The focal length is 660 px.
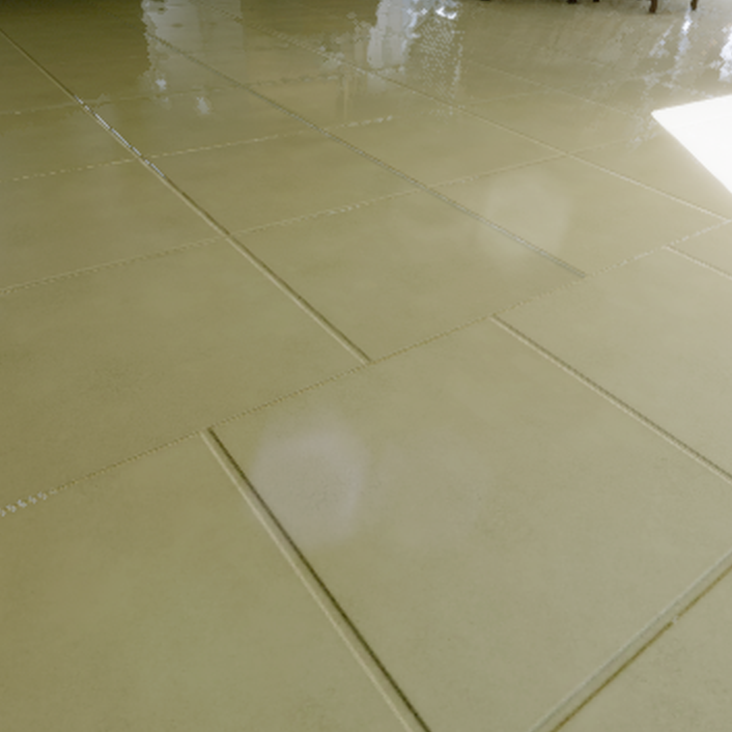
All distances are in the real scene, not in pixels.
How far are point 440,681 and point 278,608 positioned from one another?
0.57ft

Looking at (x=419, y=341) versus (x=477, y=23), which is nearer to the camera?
(x=419, y=341)

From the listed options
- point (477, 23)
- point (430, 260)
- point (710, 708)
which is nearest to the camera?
point (710, 708)

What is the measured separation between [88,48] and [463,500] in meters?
2.50

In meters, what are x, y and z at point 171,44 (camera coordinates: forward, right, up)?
(2.66, -0.76, 1.28)

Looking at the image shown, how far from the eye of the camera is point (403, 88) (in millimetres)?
2258

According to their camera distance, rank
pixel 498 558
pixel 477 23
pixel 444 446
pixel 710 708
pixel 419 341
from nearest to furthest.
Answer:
pixel 710 708
pixel 498 558
pixel 444 446
pixel 419 341
pixel 477 23

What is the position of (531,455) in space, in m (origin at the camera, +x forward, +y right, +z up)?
(0.84, 0.22, -0.11)

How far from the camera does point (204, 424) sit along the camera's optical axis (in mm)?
896

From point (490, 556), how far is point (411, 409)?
0.25 metres

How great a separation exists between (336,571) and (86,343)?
1.85 feet

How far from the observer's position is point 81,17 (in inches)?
119

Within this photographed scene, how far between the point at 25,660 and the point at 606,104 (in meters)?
2.24

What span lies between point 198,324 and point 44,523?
0.40m

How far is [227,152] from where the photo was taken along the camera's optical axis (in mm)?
1703

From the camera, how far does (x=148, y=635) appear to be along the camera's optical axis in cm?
66

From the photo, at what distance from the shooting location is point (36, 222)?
1.36 meters

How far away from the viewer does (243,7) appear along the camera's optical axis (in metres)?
3.42

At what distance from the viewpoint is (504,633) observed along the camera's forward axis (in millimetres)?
653

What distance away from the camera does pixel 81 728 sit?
0.60 meters

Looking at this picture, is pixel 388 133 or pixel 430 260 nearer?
pixel 430 260

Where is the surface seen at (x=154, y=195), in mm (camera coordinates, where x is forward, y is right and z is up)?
(1477, -451, 372)

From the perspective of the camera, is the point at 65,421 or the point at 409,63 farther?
the point at 409,63
